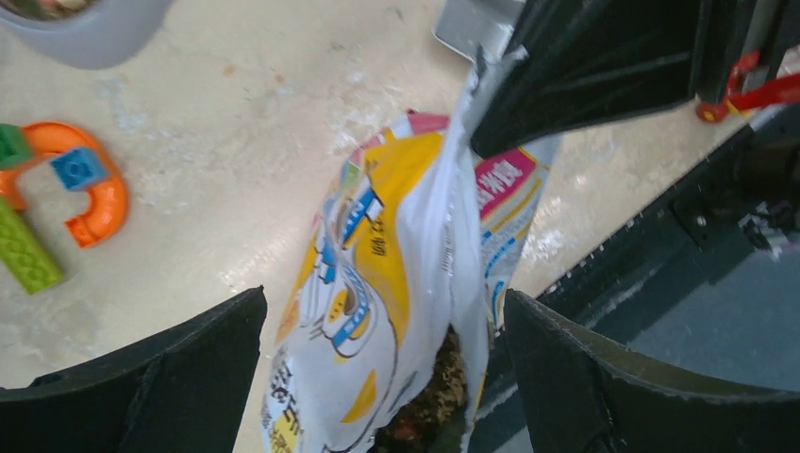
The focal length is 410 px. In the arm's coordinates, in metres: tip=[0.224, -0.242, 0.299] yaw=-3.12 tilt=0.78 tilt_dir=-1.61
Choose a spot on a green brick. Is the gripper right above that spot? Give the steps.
Green brick: pixel (25, 259)
Where the gripper would land: (377, 234)
Error right in the picture: about -0.343 m
Error up in the picture: about -0.025 m
Picture right, in the arm's axes = (cos(yaw), sin(yaw)) = (cos(-3.12), sin(-3.12)) = (-1.000, -0.022)
Picture up, in the arm's axes = (-sin(yaw), cos(yaw)) = (0.022, -1.000)
Move = error right * picture right + error up * picture up = -0.343 * (-1.000, -0.022) + (-0.025) * (0.022, -1.000) = (0.342, 0.033) m
Target = tip + move = (0.224, -0.242) + (0.342, 0.033) = (0.566, -0.209) m
Length of the move = sqrt(0.342^2 + 0.033^2) = 0.344 m
Lined up (within 0.02 m)? 0.344 >= 0.02, so no
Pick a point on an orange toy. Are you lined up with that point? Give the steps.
Orange toy: pixel (54, 137)
Where the gripper would land: (377, 234)
Error right in the picture: about -0.314 m
Error up in the picture: about 0.094 m
Picture right, in the arm's axes = (cos(yaw), sin(yaw)) = (cos(-3.12), sin(-3.12)) = (-1.000, -0.022)
Picture up, in the arm's axes = (-sin(yaw), cos(yaw)) = (0.022, -1.000)
Move = error right * picture right + error up * picture up = -0.314 * (-1.000, -0.022) + 0.094 * (0.022, -1.000) = (0.316, -0.087) m
Target = tip + move = (0.224, -0.242) + (0.316, -0.087) = (0.540, -0.329) m
Length of the move = sqrt(0.316^2 + (-0.087)^2) = 0.328 m
Lined up (within 0.02 m)? 0.328 >= 0.02, so no
